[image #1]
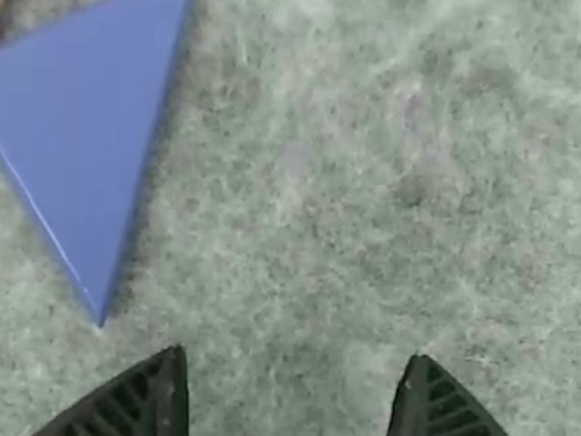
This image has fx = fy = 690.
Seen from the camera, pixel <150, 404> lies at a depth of 104 mm.
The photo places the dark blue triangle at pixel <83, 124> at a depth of 113 mm.
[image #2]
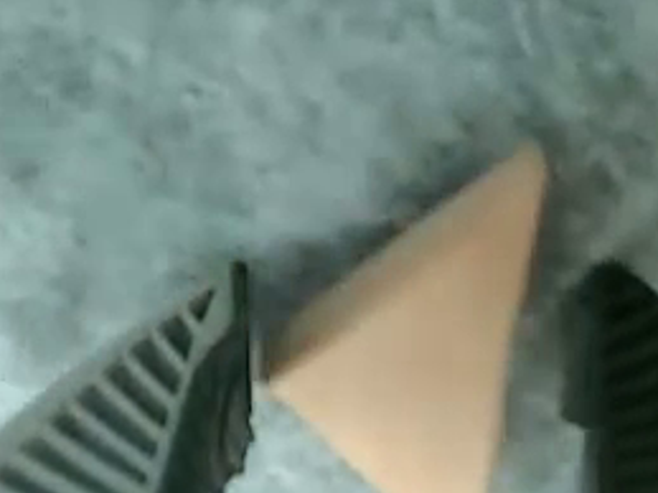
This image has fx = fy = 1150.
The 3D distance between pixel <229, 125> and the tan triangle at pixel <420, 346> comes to 27 mm.
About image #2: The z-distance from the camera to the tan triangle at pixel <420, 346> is 106 mm.
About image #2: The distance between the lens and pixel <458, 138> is 105 mm.
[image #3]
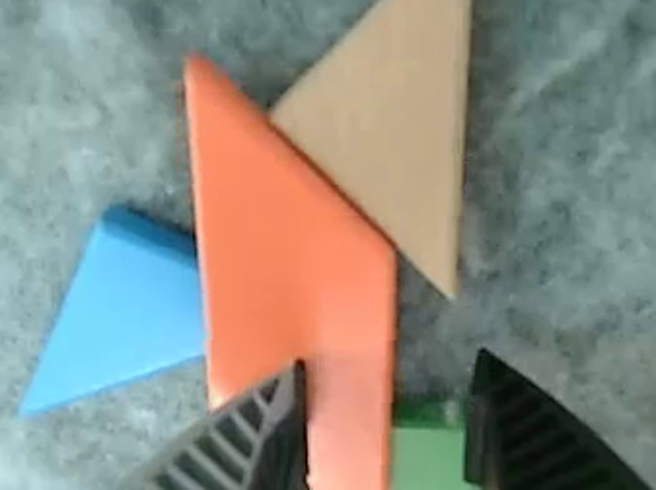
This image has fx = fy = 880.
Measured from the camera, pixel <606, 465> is 98 mm away.
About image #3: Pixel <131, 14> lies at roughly 110 mm from the camera.
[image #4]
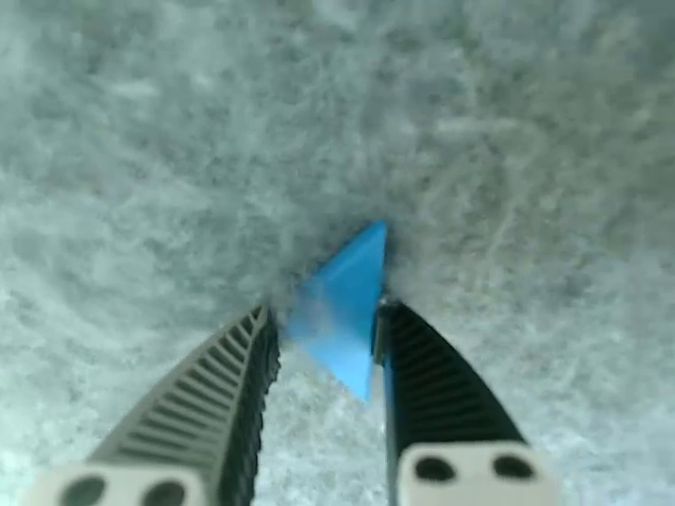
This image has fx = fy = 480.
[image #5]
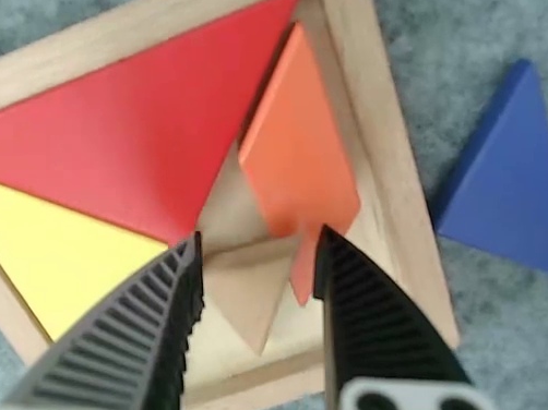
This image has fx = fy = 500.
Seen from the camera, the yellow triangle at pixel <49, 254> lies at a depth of 124 mm.
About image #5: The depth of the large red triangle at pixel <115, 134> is 111 mm.
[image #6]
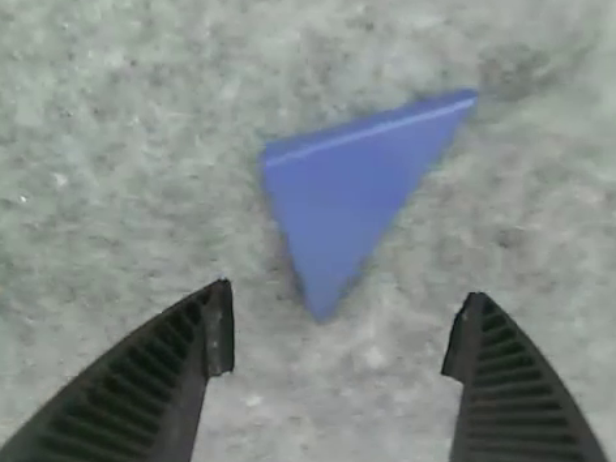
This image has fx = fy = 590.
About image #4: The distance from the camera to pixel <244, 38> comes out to 90 mm.
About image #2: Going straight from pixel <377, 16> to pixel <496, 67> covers 12 mm.
